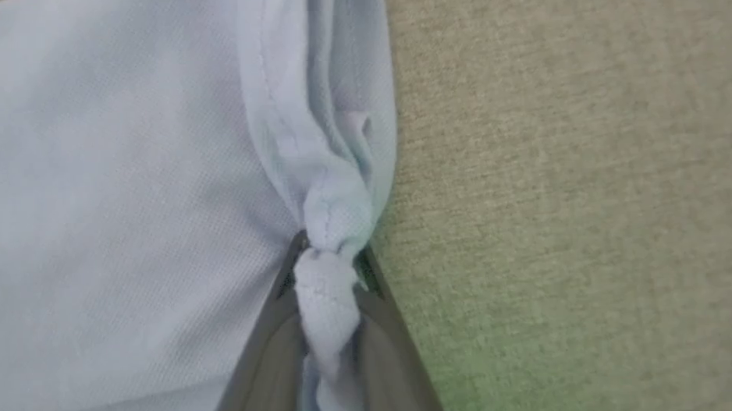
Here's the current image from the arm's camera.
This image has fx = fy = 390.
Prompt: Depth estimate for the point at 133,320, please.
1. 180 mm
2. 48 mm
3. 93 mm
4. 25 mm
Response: 3.

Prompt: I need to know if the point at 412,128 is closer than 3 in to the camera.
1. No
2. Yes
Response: 1.

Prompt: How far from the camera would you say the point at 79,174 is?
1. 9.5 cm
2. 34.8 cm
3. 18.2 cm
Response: 1.

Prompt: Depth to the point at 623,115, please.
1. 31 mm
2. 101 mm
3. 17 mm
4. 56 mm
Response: 2.

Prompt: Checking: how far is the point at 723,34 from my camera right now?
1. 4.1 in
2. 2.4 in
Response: 1.

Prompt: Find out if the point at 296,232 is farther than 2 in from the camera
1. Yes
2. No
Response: 1.

